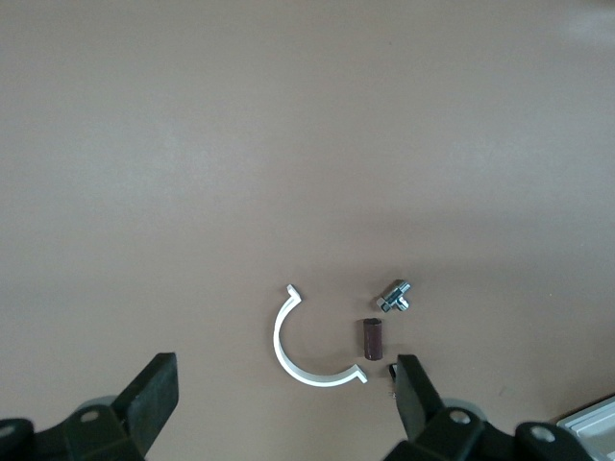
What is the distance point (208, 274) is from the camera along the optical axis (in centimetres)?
58.9

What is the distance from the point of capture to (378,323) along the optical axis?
59.2cm

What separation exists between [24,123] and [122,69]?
0.167 meters

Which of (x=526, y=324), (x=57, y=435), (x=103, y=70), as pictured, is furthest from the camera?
(x=526, y=324)

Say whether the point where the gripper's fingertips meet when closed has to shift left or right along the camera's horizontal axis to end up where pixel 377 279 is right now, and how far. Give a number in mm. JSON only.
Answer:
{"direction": "right", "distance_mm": 118}

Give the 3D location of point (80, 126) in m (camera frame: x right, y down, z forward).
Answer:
(-0.346, -0.163, 0.554)

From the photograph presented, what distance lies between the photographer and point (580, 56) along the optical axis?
57.7cm

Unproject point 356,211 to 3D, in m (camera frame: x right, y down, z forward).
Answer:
(0.072, -0.036, 0.588)

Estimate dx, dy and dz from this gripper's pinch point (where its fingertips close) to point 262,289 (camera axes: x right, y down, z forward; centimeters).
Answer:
(-6.6, 2.6, 43.2)

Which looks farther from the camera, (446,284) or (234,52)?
(446,284)

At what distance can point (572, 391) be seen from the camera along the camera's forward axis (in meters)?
0.643

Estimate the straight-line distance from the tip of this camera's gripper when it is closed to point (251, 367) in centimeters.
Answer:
48.0

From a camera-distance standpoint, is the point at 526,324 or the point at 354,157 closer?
the point at 354,157

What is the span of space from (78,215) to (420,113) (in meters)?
0.551

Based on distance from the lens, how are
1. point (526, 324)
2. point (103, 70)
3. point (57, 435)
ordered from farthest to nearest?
1. point (526, 324)
2. point (103, 70)
3. point (57, 435)

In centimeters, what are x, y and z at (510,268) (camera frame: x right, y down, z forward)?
(33.0, 5.6, 61.1)

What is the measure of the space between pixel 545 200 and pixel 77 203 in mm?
740

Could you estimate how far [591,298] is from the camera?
2.048 ft

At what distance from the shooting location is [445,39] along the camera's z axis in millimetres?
564

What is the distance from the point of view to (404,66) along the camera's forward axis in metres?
0.566

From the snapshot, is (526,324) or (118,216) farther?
(526,324)

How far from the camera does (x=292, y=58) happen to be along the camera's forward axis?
0.557m

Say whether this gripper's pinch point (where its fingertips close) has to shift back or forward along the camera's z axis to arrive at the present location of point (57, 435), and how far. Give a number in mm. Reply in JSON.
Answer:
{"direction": "back", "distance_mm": 61}

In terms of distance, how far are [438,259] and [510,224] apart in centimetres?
13.1

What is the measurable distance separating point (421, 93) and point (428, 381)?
0.534m

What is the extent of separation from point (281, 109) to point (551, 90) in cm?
42.5

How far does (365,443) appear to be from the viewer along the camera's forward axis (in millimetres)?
635
